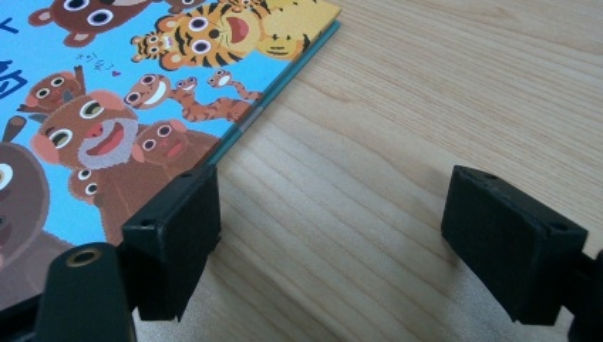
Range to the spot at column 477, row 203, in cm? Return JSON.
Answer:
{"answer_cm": 7.7}
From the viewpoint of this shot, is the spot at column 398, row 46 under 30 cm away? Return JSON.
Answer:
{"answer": true}
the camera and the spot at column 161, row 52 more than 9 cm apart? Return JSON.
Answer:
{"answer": true}
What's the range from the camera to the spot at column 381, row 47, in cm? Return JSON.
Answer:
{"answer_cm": 14.4}
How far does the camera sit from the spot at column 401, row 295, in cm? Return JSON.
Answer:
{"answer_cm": 9.5}
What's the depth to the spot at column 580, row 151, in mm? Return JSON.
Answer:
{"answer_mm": 117}
